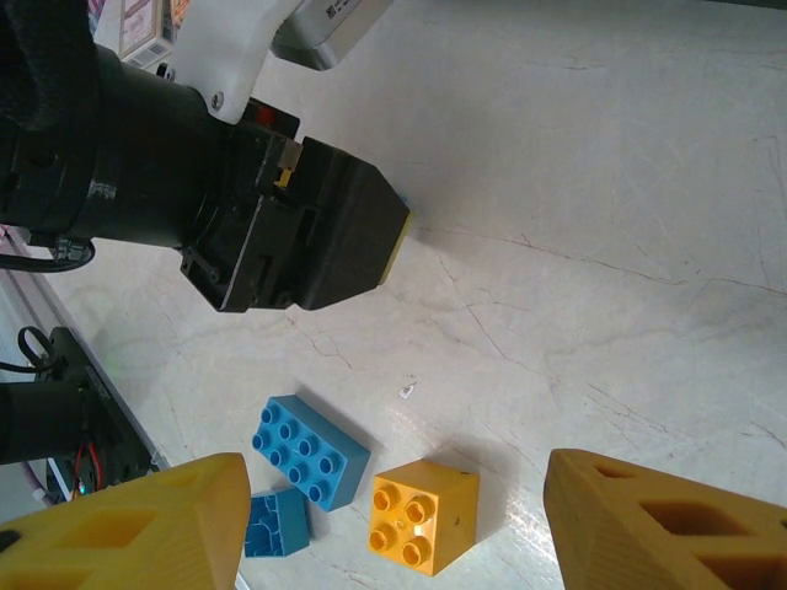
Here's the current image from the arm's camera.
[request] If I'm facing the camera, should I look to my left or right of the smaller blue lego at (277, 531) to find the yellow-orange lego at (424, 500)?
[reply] left
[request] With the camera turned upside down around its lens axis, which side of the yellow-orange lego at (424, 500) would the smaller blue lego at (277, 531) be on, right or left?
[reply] right
